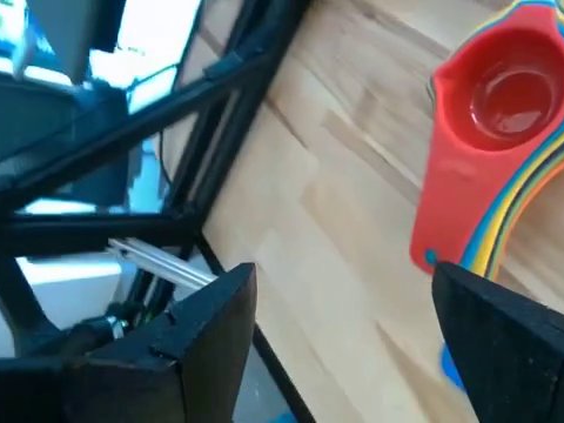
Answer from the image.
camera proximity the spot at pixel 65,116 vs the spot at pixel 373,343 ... the spot at pixel 373,343
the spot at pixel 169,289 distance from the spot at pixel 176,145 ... 20 centimetres
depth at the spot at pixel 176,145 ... 52 centimetres
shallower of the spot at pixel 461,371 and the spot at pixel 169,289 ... the spot at pixel 461,371
